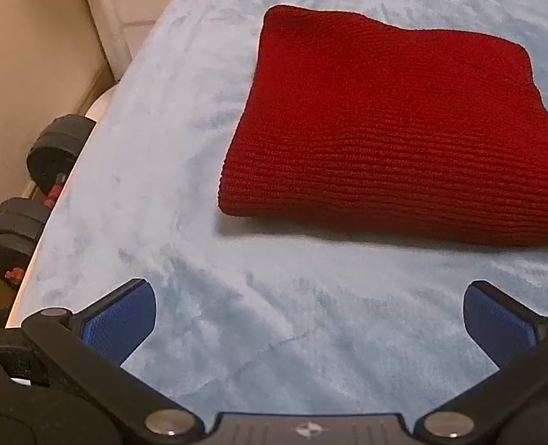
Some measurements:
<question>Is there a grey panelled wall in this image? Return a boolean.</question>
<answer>False</answer>
<question>What's the distance to the pale blue plush bed cover at (390, 317) from the camera position?</question>
<answer>About 0.32 metres</answer>
